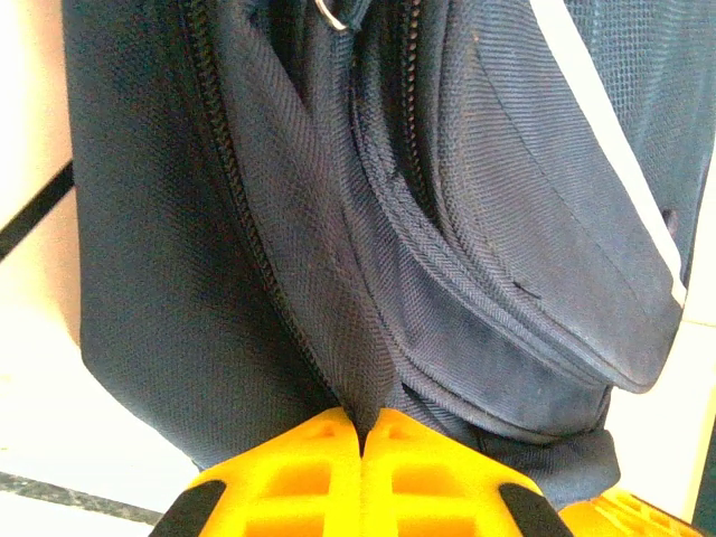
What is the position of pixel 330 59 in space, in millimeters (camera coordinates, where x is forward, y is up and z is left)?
(85, 41, 5)

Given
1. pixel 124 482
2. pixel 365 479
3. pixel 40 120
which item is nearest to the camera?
pixel 365 479

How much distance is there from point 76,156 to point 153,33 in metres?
0.028

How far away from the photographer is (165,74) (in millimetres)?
80

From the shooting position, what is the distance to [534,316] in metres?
0.140

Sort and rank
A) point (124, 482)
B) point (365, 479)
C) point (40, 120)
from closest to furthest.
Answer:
point (365, 479) < point (40, 120) < point (124, 482)

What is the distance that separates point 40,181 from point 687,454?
2.936ft

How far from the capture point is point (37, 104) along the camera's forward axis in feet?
0.280

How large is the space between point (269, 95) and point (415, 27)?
33 millimetres

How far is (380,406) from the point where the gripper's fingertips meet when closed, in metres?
0.008

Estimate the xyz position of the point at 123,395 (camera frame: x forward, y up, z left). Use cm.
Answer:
(10.0, -2.8, 5.3)

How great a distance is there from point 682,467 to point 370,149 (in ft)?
2.769

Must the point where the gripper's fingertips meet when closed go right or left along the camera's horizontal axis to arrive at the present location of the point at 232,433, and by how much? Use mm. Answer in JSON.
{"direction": "left", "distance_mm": 31}

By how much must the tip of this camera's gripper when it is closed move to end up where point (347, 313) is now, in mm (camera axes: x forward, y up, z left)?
(-7, 26, 3)

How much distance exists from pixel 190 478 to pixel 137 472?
0.017 meters

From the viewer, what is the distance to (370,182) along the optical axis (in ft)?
0.332

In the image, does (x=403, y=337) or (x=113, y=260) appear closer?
(x=113, y=260)

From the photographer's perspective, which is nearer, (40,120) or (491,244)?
(40,120)

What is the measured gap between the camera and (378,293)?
112 millimetres

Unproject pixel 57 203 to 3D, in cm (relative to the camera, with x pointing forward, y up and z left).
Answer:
(9.0, 1.4, 6.2)

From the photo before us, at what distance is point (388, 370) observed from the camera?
92mm

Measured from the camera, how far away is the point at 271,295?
0.096 meters

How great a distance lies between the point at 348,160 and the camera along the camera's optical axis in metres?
0.097

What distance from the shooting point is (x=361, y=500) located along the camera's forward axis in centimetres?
6.0

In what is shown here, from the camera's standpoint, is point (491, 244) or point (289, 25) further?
point (491, 244)

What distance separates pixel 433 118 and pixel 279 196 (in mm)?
37

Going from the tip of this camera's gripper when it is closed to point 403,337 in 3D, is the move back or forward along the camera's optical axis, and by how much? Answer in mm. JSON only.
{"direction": "forward", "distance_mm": 28}
